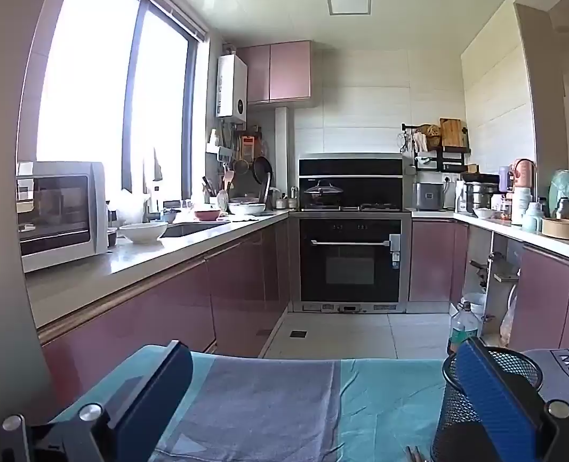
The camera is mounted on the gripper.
Estimate the camera's range to the spot at x=300, y=122.
2.87 m
The spot at x=296, y=74 or the spot at x=471, y=231, farther from camera?
The spot at x=296, y=74
Check the photo: how much farther is the spot at x=279, y=194 than the spot at x=181, y=23?
0.87 m
